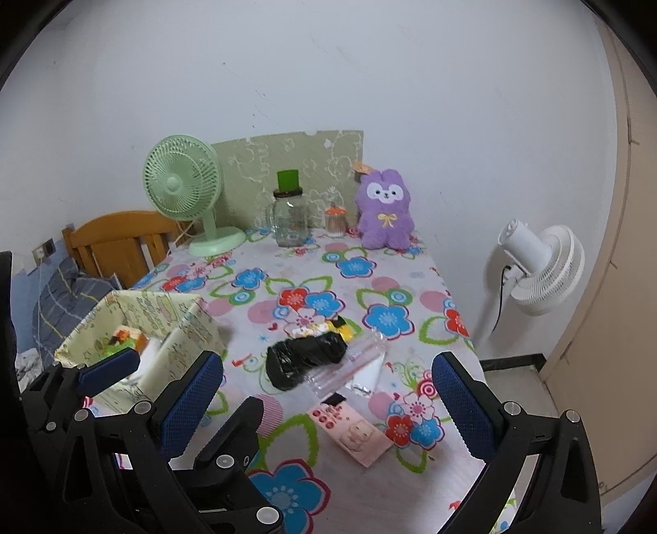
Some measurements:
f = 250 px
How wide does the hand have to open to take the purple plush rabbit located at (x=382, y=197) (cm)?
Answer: About 11.8 cm, judging by the image.
